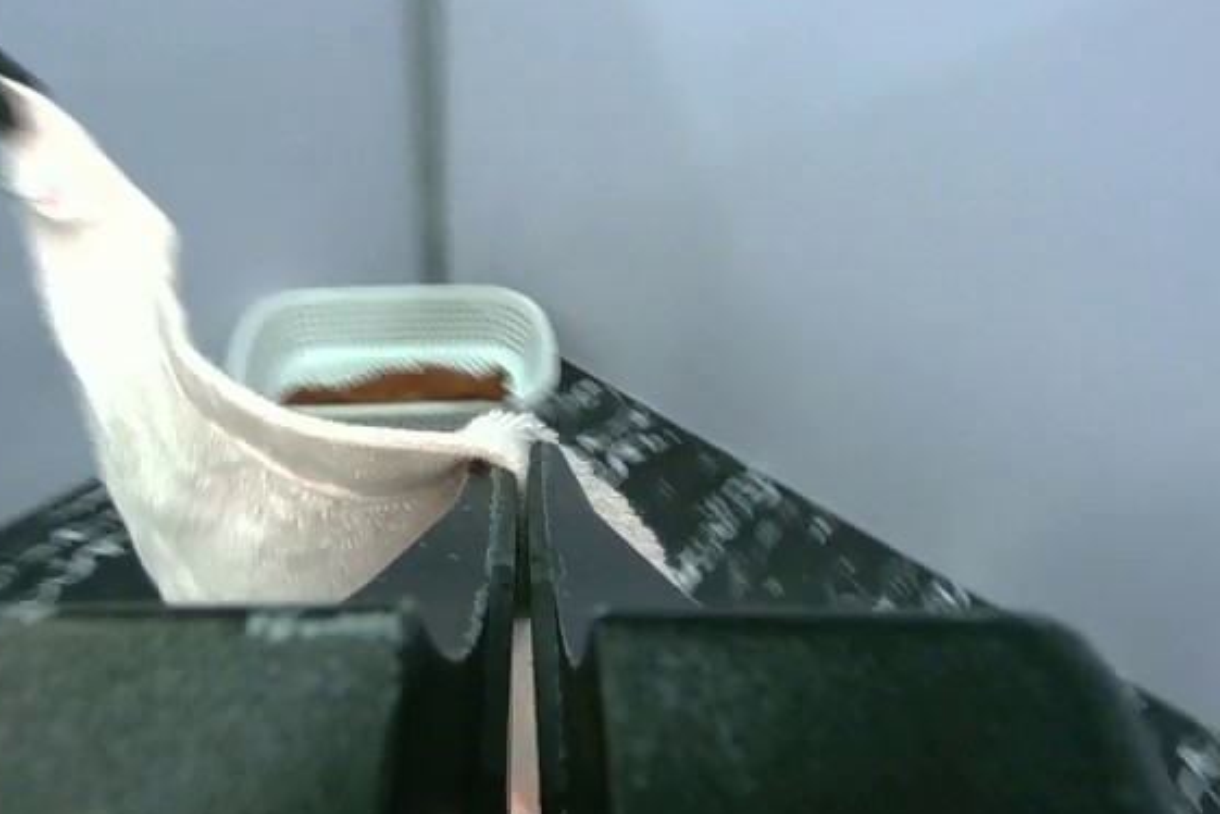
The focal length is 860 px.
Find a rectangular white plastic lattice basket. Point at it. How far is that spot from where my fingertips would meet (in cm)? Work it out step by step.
Where the fingertips would meet: pixel (522, 460), depth ≈ 14.9 cm
Rectangular white plastic lattice basket: pixel (303, 338), depth ≈ 107.2 cm
Forward = object depth - fingertip depth = 107.2 - 14.9 = 92.3 cm
Right of the fingertips ≈ -28.7 cm
Down from the fingertips ≈ -3.3 cm
Total distance = √(forward² + right² + down²) = √(92.3² + (-28.7)² + (-3.3)²) = 96.7 cm
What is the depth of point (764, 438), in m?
0.930
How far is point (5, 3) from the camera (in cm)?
70.7
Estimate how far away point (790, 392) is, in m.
0.881
